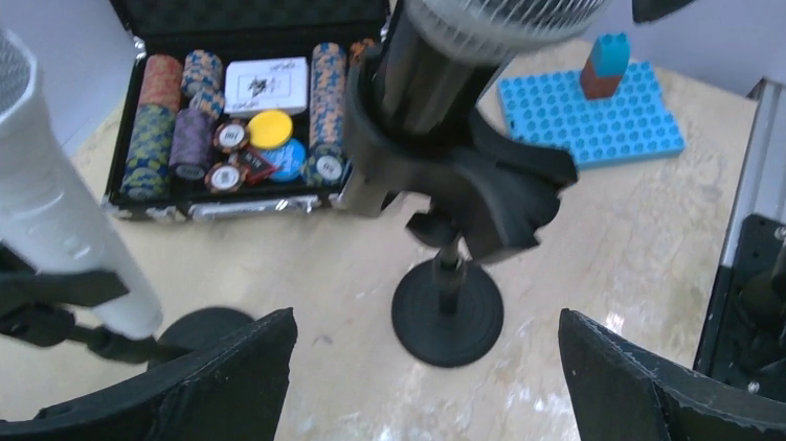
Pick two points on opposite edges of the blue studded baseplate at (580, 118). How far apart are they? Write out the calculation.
Actual size ≈ 18.8 cm
Endpoints: (507, 128), (665, 108)
Size in the image = √((665 - 507)² + (128 - 108)²) = 159 px
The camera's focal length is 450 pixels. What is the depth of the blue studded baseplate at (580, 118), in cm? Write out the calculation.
Depth = focal length × actual size / size in the image = 450 × 18.8 / 159 = 53.2 cm
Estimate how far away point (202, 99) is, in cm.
48.7
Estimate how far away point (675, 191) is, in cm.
50.1
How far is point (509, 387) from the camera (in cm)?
42.1
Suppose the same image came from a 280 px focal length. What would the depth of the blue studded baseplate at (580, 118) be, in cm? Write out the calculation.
Depth = focal length × actual size / size in the image = 280 × 18.8 / 159 = 33.1 cm
